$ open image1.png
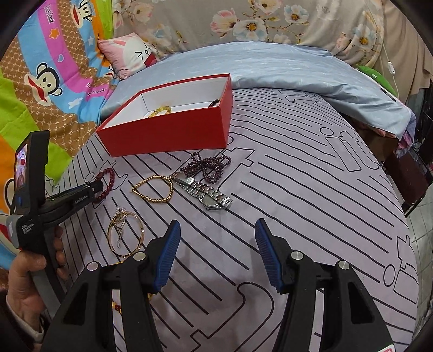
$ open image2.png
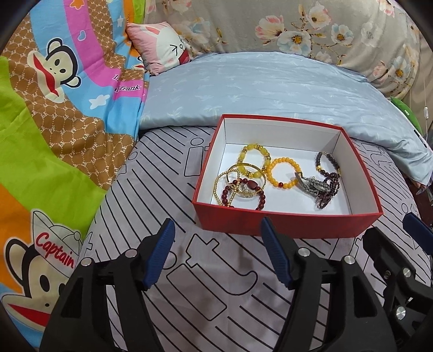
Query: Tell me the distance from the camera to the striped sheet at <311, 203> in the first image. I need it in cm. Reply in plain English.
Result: The z-distance from the camera to the striped sheet at <311, 203> in the first image is 16.2 centimetres.
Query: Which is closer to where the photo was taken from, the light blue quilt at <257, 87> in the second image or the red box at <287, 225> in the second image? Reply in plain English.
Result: Checking the light blue quilt at <257, 87> in the second image against the red box at <287, 225> in the second image, the one with less depth is the red box.
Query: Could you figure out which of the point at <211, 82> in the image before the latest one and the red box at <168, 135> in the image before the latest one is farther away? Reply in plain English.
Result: Of the point at <211, 82> in the image before the latest one and the red box at <168, 135> in the image before the latest one, the more distant from the viewpoint is the point at <211, 82> in the image before the latest one.
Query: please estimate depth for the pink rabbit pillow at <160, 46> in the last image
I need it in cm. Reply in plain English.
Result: The pink rabbit pillow at <160, 46> in the last image is at a depth of 60.7 centimetres.
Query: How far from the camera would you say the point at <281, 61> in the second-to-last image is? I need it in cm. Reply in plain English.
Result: The range from the camera to the point at <281, 61> in the second-to-last image is 50.5 centimetres.
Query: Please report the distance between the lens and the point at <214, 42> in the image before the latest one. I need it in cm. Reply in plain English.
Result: The point at <214, 42> in the image before the latest one appears at a camera distance of 84.8 centimetres.
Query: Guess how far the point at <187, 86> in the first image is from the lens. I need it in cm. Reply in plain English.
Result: The z-distance from the camera to the point at <187, 86> in the first image is 33.4 centimetres.
